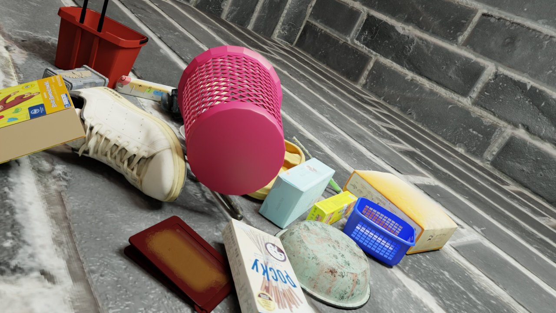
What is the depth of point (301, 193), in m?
0.654
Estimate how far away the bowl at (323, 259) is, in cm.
56.5
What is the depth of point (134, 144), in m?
0.485
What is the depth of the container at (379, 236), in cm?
69.1
